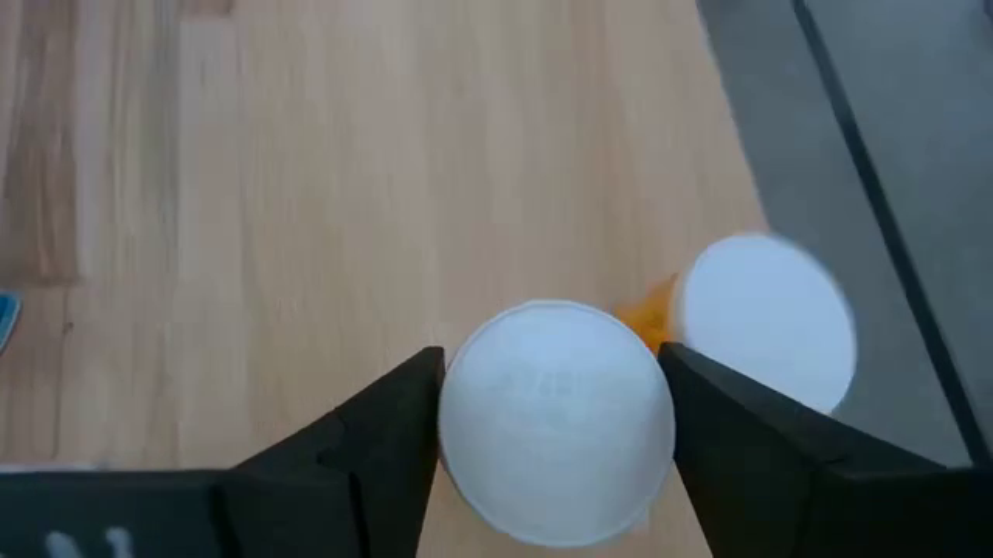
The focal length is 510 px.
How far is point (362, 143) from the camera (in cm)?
17.7
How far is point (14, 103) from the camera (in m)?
0.297
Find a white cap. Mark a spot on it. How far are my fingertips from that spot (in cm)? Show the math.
Where the fingertips would meet: pixel (553, 369), depth: about 10.9 cm
White cap: pixel (556, 423), depth: about 8.6 cm
Forward = object depth - fingertip depth = 8.6 - 10.9 = -2.3 cm
Right of the fingertips: about -0.2 cm
Down from the fingertips: about 0.6 cm
Total distance = sqrt(forward^2 + right^2 + down^2) = sqrt((-2.3)^2 + (-0.2)^2 + 0.6^2) = 2.4 cm
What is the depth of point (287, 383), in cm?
14.9
